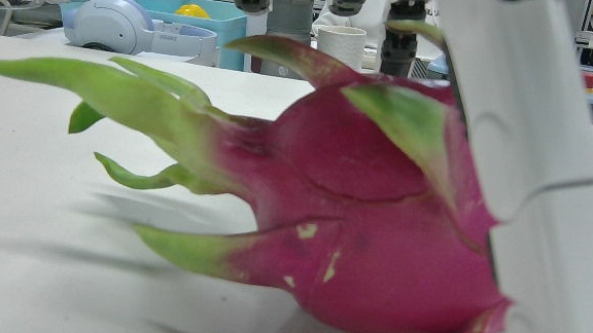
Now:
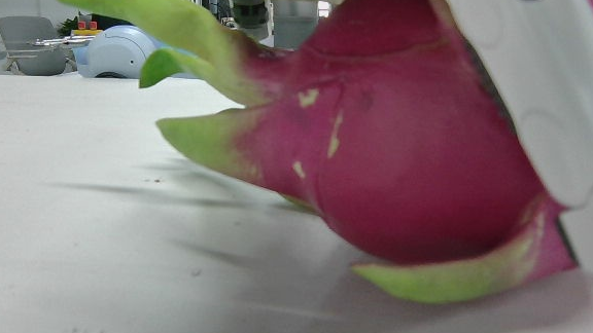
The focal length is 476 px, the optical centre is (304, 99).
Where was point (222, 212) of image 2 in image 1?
[208, 277]
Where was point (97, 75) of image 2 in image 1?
[83, 45]
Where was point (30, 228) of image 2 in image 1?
[17, 287]
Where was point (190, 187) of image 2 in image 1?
hidden
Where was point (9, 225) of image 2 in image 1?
out of view
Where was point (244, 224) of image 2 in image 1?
[229, 298]
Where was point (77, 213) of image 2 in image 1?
[64, 267]
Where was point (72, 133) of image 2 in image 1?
[58, 137]
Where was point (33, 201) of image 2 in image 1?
[20, 245]
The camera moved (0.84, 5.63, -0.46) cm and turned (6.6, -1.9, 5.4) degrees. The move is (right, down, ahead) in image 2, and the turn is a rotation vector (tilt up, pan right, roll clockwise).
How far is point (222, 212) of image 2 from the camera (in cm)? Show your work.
Match in image 1: (208, 277)
Lens distortion: small
With the camera's turn undone = (208, 277) rotated by (-6.6, 1.9, -5.4) degrees = (240, 349)
Shift in y = 349 - 212 = 137 px
Pixels from centre = 349 - 99 = 250 px
Depth = (focal length × move down - pixels from centre × move ahead) / shift = (476 × 5.63 - 250 × (-0.46)) / 137 = (2679.88 - (-115)) / 137 = 2794.88 / 137 = 20.4 cm
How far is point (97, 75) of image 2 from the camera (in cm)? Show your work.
Match in image 1: (83, 45)
Lens distortion: small
With the camera's turn undone = (83, 45) rotated by (-6.6, 1.9, -5.4) degrees = (101, 120)
Shift in y = 120 - 75 = 45 px
Pixels from centre = 120 - 99 = 21 px
Depth = (focal length × move down - pixels from centre × move ahead) / shift = (476 × 5.63 - 21 × (-0.46)) / 45 = (2679.88 - (-9.66)) / 45 = 2689.54 / 45 = 59.8 cm
